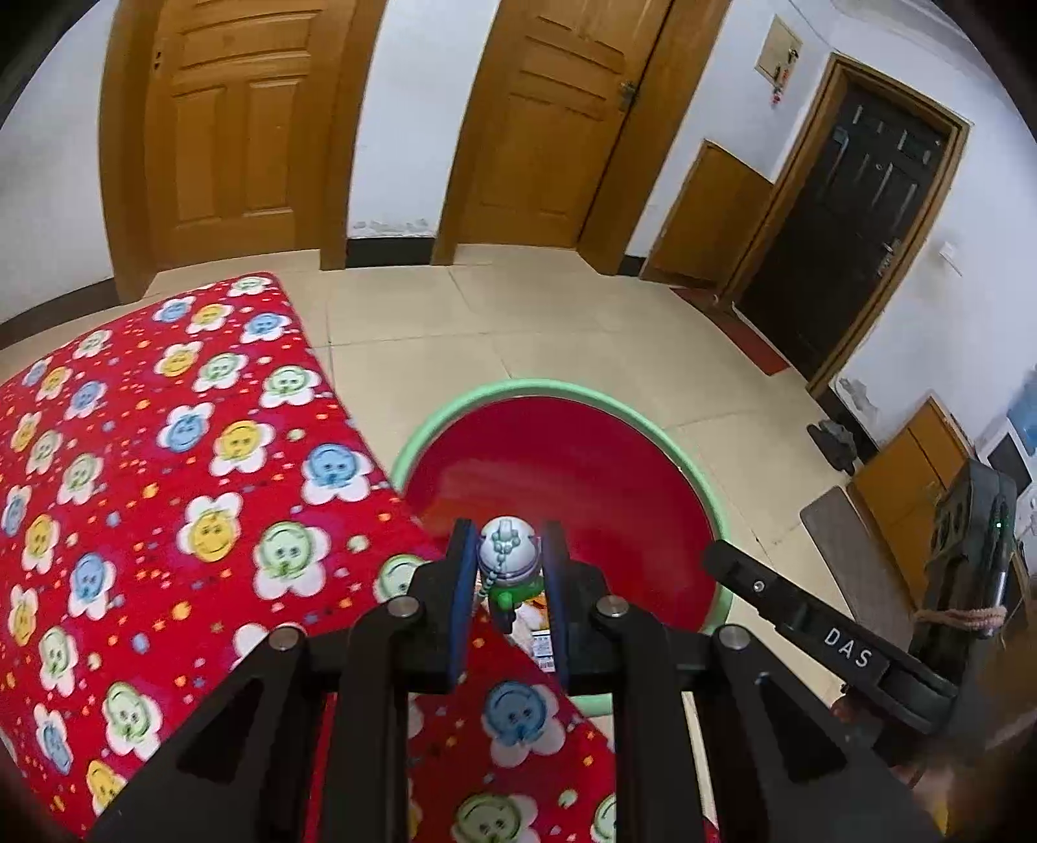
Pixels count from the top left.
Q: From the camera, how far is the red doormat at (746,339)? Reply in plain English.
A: Approximately 198.5 cm.
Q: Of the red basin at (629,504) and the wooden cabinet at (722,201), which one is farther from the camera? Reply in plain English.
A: My answer is the wooden cabinet.
